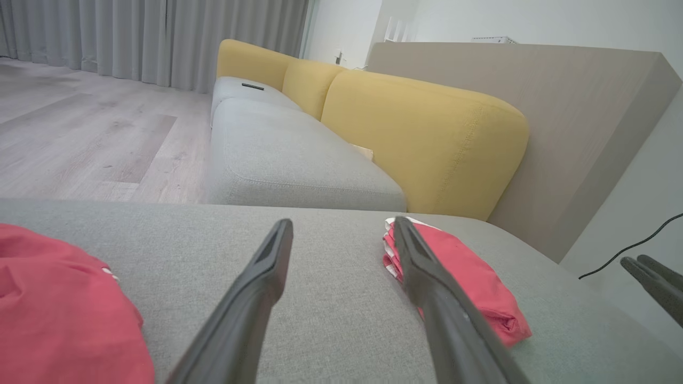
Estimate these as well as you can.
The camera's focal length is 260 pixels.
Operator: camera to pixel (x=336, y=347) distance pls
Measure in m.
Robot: approximately 0.231 m
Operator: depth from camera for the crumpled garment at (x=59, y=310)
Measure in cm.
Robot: approximately 14.3 cm
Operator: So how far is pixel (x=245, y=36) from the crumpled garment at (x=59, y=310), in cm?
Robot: approximately 370.2 cm
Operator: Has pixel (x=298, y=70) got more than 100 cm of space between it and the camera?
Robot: yes
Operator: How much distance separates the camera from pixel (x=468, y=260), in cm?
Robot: approximately 33.7 cm
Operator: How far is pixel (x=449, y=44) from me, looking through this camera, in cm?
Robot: approximately 118.2 cm
